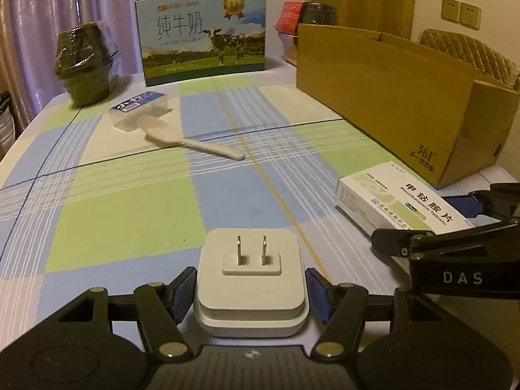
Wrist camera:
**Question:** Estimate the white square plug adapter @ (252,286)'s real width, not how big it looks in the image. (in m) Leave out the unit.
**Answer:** 0.056

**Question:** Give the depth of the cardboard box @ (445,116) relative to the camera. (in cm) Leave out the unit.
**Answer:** 20.8

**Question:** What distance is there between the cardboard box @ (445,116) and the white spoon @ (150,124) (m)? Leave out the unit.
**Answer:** 0.352

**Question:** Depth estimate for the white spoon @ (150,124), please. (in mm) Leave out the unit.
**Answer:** 326

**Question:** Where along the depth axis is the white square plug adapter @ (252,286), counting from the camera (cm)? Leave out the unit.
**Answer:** 13.1

